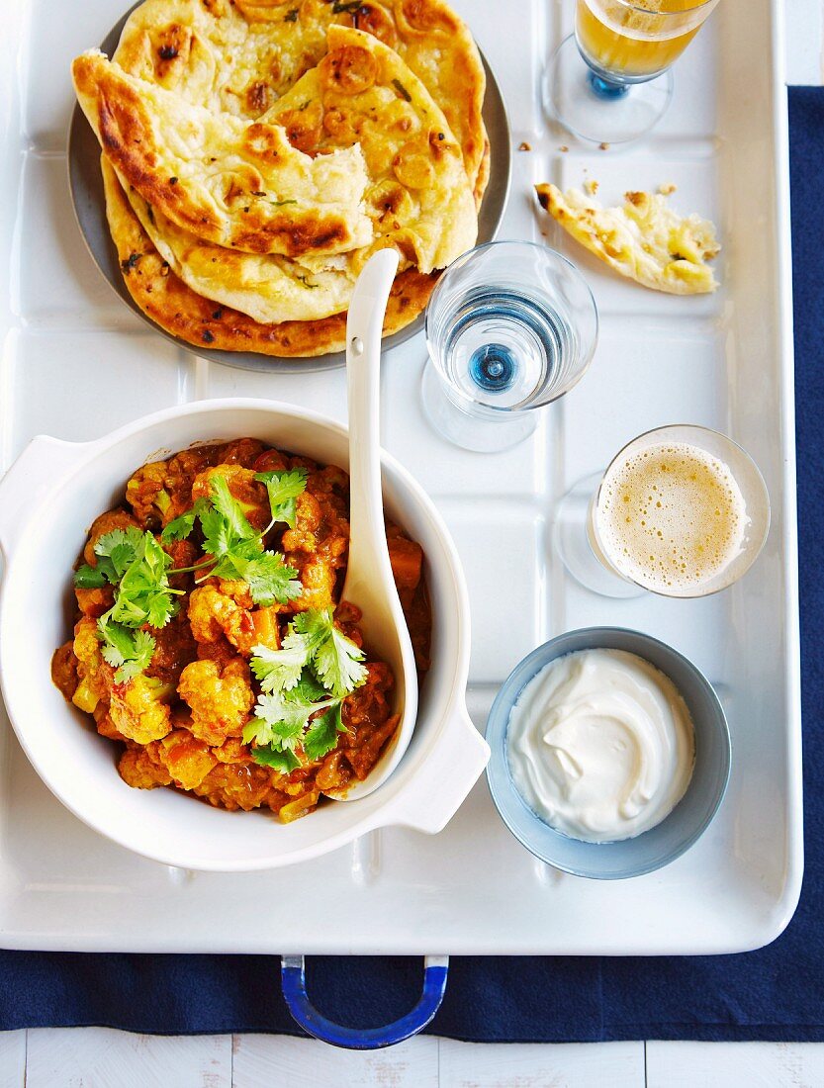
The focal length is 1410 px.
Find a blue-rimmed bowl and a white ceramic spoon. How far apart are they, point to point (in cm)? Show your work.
Blue-rimmed bowl: at (683, 812), depth ≈ 69.5 cm
White ceramic spoon: at (371, 514), depth ≈ 61.1 cm
Difference in the image plane ≈ 20.9 cm
Depth difference = 69.5 − 61.1 = 8.4 cm
Total distance = √(difference in the image plane² + depth difference²) = √(20.9² + 8.4²) = 22.5 cm
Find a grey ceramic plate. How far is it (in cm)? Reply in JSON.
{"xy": [251, 360], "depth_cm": 70.5}
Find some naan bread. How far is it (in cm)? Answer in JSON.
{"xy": [394, 189], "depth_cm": 69.0}
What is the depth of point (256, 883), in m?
0.706
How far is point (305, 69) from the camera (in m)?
0.701
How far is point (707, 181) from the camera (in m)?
0.748
